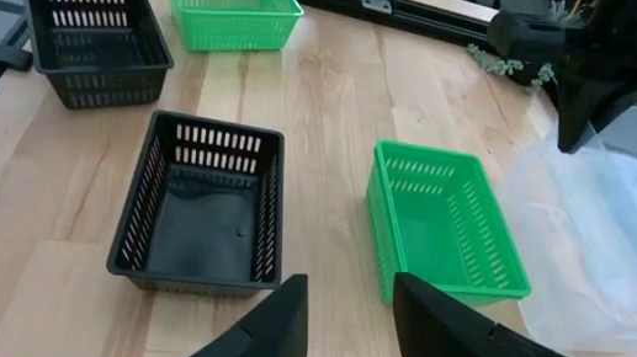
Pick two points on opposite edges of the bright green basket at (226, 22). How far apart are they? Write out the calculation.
Real size ≈ 13.5 cm
Edges: (176, 23), (295, 23)
Size in pixels = 295 - 176 = 119 px
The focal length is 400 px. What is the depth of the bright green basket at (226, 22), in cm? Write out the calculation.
Depth = focal length * real size / size in pixels = 400 * 13.5 / 119 = 45.4 cm
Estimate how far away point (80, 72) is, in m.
0.34
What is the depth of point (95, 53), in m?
0.42
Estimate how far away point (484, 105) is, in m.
0.57
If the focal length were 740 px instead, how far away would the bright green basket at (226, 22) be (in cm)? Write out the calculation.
Depth = focal length * real size / size in pixels = 740 * 13.5 / 119 = 83.9 cm
